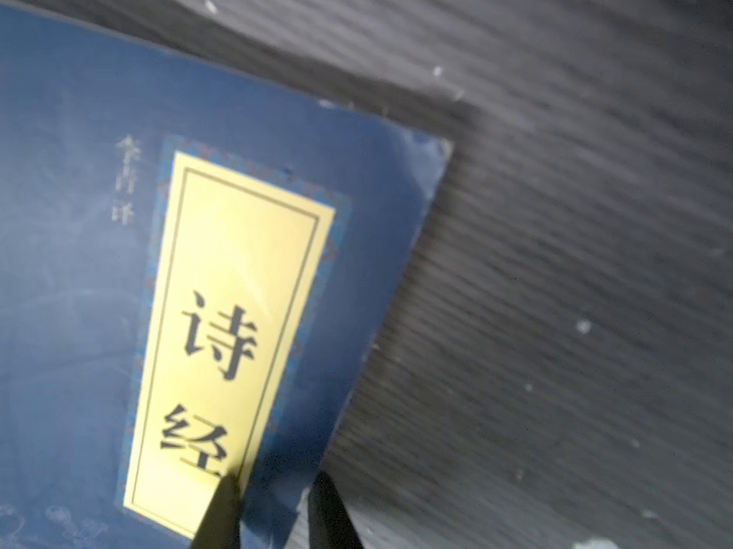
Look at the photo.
1. When you look at this picture and think about how far things are from the camera, which would you say is nearer, the surface at 577,371 or the surface at 55,139?
the surface at 55,139
2. How far would I have to move to get from the surface at 345,435 to the surface at 55,139 in a straight line? No need to be exact.
roughly 8 cm
3. Tell me how far into the scene the surface at 690,437 sits, measured from the camera. No need to be exact.
9 cm.
4. quick q: the surface at 226,494 under 20 cm from the cam?
yep
5. What is the direct line distance between the surface at 226,494 and the surface at 690,437? No need to be exact.
About 9 cm.
6. The surface at 639,504 to the surface at 577,371, how far? No need to be exact.
3 cm or so.
